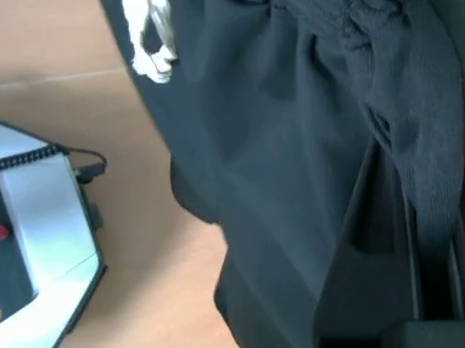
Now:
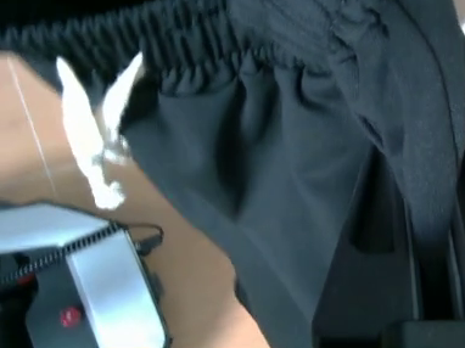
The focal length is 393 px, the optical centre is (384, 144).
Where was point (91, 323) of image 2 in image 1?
[20, 243]
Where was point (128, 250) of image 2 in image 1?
[66, 175]
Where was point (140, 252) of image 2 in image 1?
[80, 179]
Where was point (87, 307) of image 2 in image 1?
[16, 226]
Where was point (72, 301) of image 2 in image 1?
[1, 219]
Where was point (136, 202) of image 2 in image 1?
[81, 132]
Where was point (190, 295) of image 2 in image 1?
[131, 230]
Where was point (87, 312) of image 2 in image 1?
[15, 232]
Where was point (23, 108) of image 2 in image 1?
out of view
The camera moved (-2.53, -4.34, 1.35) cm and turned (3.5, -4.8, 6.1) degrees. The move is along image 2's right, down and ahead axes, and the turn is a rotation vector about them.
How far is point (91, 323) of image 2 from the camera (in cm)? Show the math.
In image 1: (20, 243)
Lens distortion: too large to triangulate
Depth ≈ 68.5 cm
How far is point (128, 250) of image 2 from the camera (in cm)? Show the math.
In image 1: (66, 175)
Lens distortion: too large to triangulate
Depth ≈ 75.0 cm
